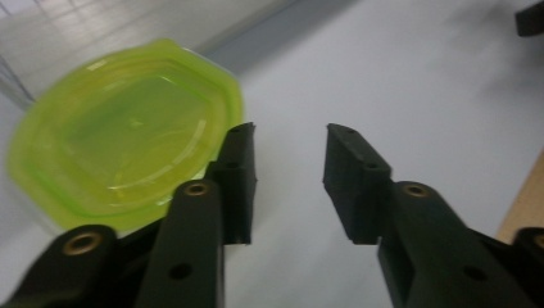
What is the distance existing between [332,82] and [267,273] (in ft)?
0.513

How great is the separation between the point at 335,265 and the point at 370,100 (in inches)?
5.12

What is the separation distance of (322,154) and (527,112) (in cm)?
17.2

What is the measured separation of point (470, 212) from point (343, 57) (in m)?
0.156

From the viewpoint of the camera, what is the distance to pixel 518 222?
174 millimetres

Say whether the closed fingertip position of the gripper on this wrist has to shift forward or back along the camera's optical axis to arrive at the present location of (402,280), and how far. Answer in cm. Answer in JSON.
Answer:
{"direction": "back", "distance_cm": 4.6}

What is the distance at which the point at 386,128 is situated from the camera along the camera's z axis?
20.8cm

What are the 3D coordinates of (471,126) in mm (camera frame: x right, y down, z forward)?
(152, -21, 211)

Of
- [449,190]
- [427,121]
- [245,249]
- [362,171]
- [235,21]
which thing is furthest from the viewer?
[235,21]

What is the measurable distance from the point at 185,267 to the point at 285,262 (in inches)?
4.52

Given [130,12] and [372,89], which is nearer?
[372,89]

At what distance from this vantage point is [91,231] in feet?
0.206

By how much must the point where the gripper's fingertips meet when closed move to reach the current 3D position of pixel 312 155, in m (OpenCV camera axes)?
(0.018, -0.001, 0.084)

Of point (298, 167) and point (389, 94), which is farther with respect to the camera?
point (389, 94)

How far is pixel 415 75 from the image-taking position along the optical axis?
0.237 meters

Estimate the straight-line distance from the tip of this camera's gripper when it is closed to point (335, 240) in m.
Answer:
0.078

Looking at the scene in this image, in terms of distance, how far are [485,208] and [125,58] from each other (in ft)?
0.783

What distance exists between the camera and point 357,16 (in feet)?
0.912

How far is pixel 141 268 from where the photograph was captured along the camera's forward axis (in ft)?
0.213

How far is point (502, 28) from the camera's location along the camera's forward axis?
0.891ft

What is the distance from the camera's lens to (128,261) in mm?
67

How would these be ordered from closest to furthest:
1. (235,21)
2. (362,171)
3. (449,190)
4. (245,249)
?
(362,171), (245,249), (449,190), (235,21)

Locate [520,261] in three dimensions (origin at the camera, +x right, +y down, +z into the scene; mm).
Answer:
(54, 23, 61)

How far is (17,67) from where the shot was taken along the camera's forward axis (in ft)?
0.705

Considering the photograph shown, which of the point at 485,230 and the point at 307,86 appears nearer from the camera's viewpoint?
the point at 485,230

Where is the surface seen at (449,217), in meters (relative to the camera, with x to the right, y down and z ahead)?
(0.042, 0.015, 0.065)

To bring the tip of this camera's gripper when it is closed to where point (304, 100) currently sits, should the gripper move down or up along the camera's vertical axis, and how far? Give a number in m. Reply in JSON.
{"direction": "up", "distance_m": 0.044}
